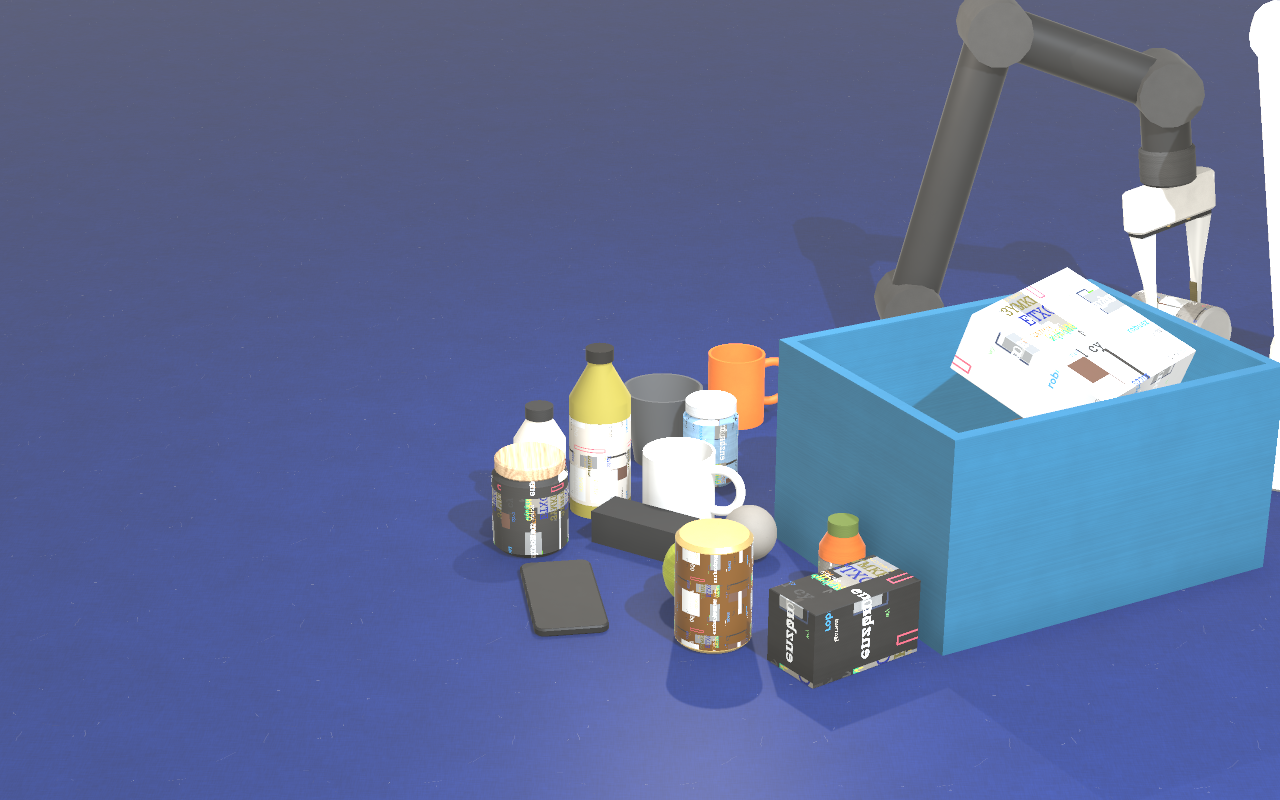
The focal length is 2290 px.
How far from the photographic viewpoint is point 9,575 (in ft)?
7.58

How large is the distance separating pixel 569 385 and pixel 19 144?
1.44 meters

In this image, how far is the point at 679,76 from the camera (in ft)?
13.97

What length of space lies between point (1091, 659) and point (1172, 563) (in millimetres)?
177

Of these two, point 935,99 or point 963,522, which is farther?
point 935,99

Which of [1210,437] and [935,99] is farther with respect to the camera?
[935,99]

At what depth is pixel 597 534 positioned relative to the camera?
2.38 metres

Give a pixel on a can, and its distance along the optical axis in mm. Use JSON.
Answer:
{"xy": [713, 585], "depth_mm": 2130}

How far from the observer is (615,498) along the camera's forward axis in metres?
2.40

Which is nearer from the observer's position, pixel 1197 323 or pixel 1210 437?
pixel 1210 437

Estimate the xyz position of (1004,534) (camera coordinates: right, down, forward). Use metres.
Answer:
(0.341, 0.126, 2.146)

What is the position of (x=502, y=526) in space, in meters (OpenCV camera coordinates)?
(-0.141, 0.129, 2.344)

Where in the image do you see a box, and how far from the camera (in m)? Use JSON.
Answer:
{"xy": [1066, 348], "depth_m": 2.239}

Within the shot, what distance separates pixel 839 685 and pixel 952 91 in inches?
32.77

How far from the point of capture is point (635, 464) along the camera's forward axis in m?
2.58

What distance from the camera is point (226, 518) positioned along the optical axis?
8.003 feet

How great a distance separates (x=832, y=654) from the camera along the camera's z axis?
2098mm

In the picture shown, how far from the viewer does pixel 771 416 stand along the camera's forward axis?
8.892 feet

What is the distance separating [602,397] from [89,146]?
67.17 inches
